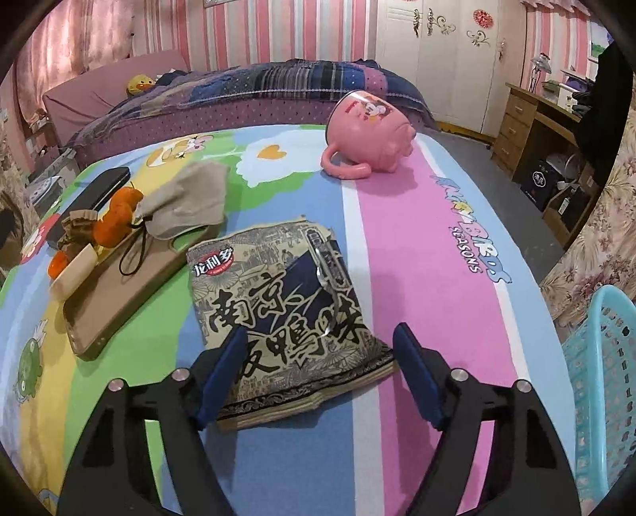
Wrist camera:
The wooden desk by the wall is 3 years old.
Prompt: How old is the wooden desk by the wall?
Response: The wooden desk is 3 years old.

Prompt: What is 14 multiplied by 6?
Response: 14 multiplied by 6 is 84.

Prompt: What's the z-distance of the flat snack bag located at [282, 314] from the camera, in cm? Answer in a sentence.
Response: The flat snack bag located at [282, 314] sits about 11.3 centimeters away.

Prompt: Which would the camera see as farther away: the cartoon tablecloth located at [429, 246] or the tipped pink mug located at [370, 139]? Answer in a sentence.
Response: The tipped pink mug is further away.

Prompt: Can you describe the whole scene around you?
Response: I'm over a surface covered with a colourful striped cartoon cloth, in what looks like a bedroom. On it are a pink mug on its side, a printed bag with large Chinese characters, and a brown board with a grey cloth and some orange items on it. Behind are a bed, a white wardrobe, a wooden desk and pink striped walls.

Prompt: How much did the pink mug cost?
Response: I can't tell from the photo.

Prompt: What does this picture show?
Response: It shows a robot gripper's view of a pink mug, a printed bag and other household items on a colourful cartoon cloth in a bedroom.

